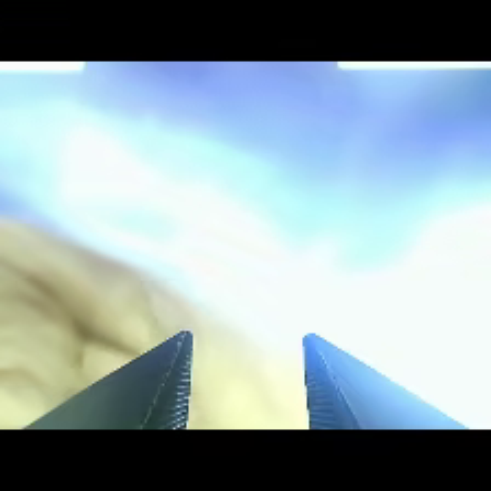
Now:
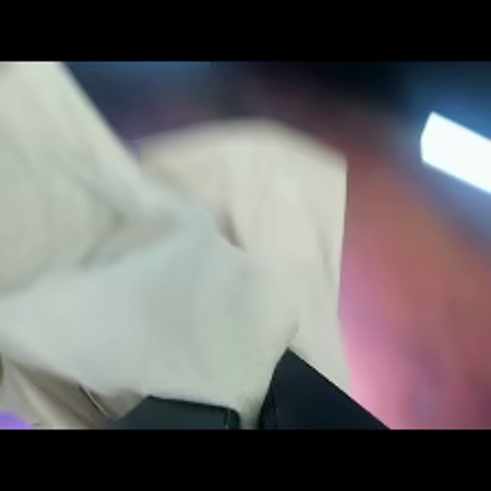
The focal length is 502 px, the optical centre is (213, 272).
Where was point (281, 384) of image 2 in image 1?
on the gripper
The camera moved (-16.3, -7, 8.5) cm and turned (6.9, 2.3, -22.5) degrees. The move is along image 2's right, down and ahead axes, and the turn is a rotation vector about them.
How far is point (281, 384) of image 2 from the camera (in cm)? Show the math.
Same point in image 1: it moves with the camera, so can't triangulate
Depth ≈ 12.7 cm
